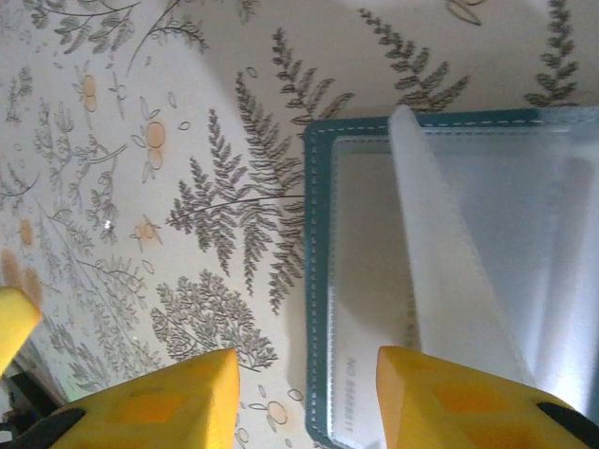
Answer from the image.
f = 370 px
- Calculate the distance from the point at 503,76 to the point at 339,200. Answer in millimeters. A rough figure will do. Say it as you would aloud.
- fifty-one millimetres
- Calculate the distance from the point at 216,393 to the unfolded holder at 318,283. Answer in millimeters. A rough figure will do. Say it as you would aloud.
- fifty-three millimetres
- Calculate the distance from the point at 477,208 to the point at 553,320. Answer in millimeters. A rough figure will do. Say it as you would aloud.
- thirty millimetres
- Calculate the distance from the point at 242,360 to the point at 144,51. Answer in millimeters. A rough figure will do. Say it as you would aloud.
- one hundred thirty-two millimetres
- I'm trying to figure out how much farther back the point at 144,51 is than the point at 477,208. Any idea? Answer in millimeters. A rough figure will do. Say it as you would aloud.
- sixty-four millimetres
